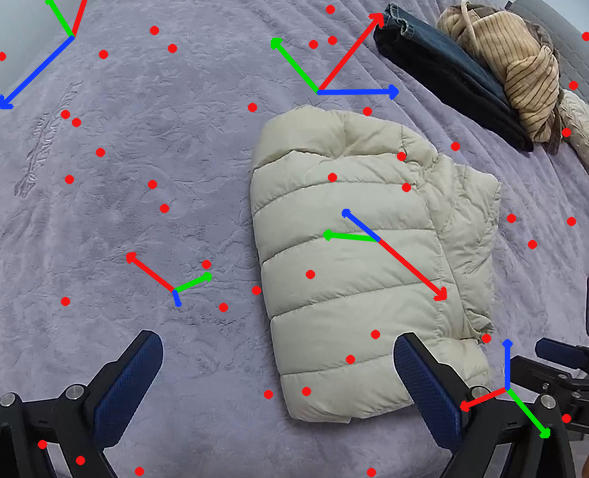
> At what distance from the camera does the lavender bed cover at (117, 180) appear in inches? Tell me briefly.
About 10.8 in from the camera.
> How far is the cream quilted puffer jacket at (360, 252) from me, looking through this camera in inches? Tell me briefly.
The camera is 7.6 in from the cream quilted puffer jacket at (360, 252).
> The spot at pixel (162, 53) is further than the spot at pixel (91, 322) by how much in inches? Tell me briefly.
Roughly 6.7 in.
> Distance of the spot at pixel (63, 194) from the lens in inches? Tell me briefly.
It's roughly 10.1 in from the lens.
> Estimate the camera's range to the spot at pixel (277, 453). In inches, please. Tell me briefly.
Close to 7.6 in.
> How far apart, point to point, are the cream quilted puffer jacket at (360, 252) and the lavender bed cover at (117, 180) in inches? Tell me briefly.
About 11.0 in, straight-line.
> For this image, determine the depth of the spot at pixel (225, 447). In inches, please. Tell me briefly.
It's about 7.4 in away.
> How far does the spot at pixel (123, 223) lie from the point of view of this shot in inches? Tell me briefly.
The camera is 10.2 in from the spot at pixel (123, 223).
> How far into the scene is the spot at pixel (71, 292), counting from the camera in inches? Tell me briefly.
Around 8.6 in.
